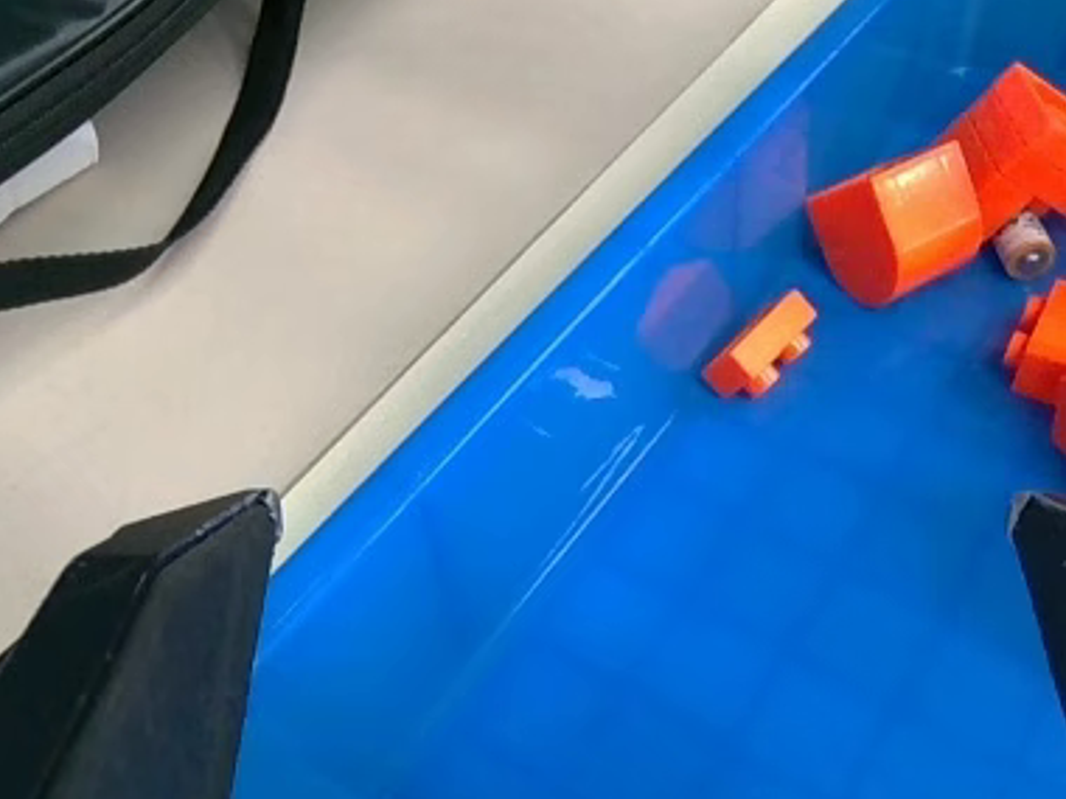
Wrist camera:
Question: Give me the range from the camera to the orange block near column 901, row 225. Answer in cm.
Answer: 26.5 cm.

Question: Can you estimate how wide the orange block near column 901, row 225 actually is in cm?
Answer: 3.8 cm.

